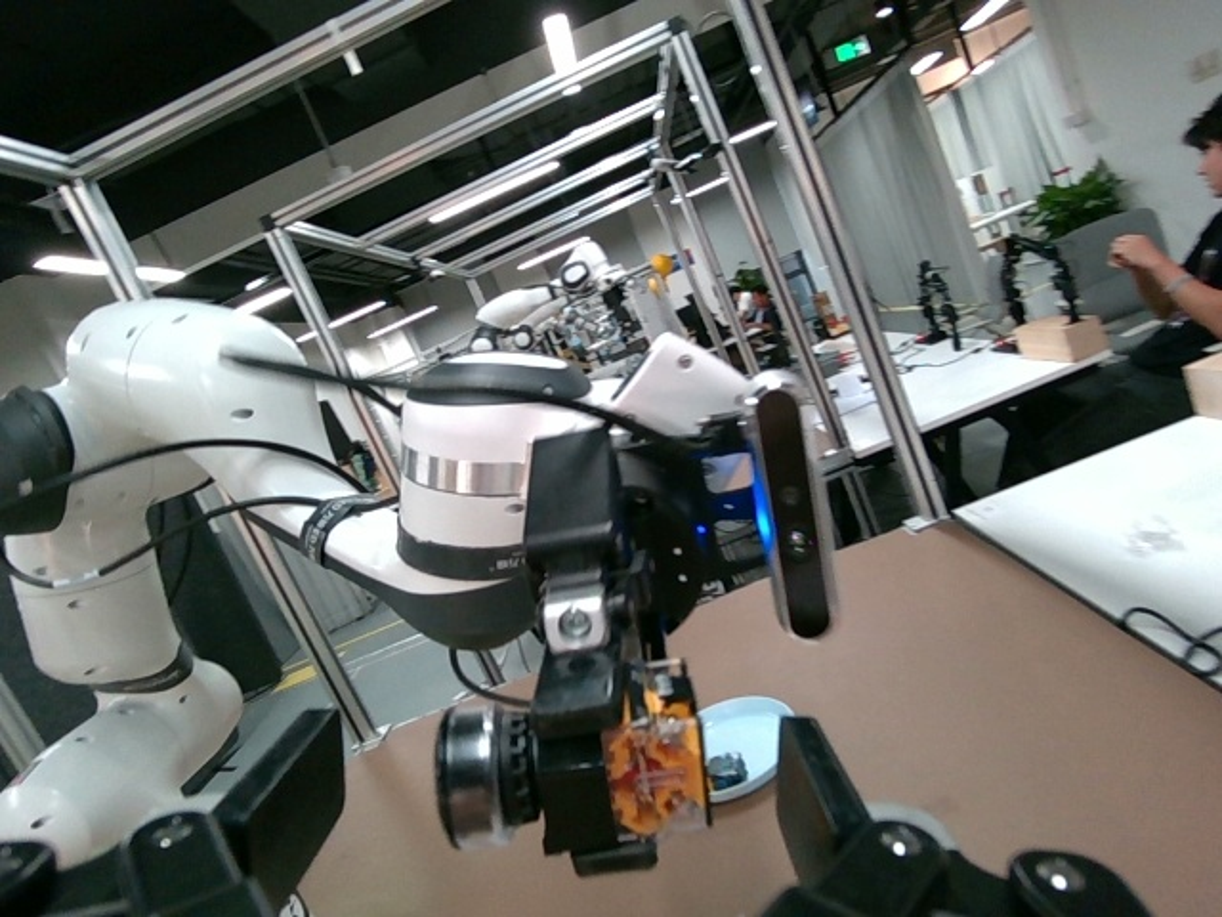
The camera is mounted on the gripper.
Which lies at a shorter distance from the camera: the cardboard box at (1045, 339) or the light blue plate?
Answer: the light blue plate
